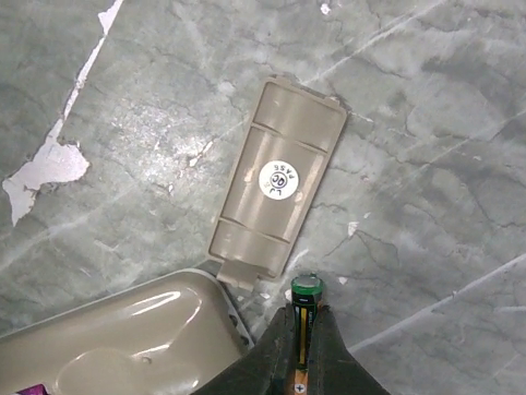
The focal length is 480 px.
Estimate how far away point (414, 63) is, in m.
0.122
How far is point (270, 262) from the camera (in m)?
0.145
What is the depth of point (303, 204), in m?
0.137
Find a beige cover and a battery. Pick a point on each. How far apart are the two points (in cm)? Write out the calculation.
Beige cover: at (298, 119), depth ≈ 12.8 cm
Battery: at (305, 284), depth ≈ 14.3 cm
Gap across the image ≈ 4.5 cm
Depth gap = 14.3 - 12.8 = 1.5 cm
Total distance = √(gap across the image² + depth gap²) = √(4.5² + 1.5²) = 4.7 cm
